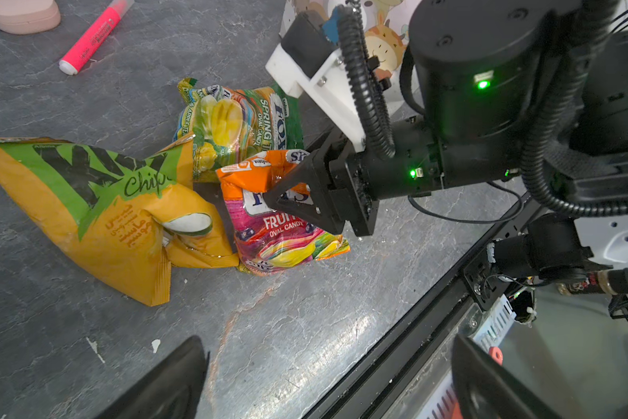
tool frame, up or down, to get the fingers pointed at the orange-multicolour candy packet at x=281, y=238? down
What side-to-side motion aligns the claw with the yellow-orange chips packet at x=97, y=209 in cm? left 17.9 cm
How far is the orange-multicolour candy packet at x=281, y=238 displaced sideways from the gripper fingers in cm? left 4.3 cm
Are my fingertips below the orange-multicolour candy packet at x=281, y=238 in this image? yes
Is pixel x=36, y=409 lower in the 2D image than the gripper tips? yes
